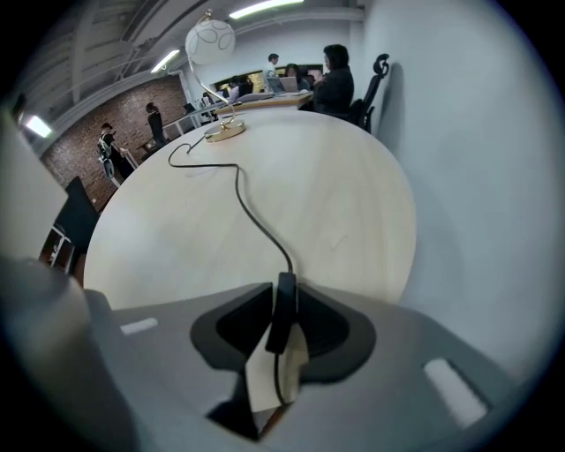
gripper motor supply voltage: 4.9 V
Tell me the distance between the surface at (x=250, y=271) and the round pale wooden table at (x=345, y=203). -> Roughly 6.0 in.
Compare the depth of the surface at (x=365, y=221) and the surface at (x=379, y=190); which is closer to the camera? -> The surface at (x=365, y=221) is closest.
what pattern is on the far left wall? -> reddish-brown brickwork
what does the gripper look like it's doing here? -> It seems to be handling the black cable that runs across the tabletop.
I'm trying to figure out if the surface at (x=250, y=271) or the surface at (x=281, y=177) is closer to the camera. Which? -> The surface at (x=250, y=271) is the nearer one.
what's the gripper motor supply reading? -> The gripper motor supply is reading 4.9 V.
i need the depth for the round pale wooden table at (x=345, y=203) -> The round pale wooden table at (x=345, y=203) sits about 7.0 in away.
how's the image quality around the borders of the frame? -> dark fisheye vignette, blurry edges
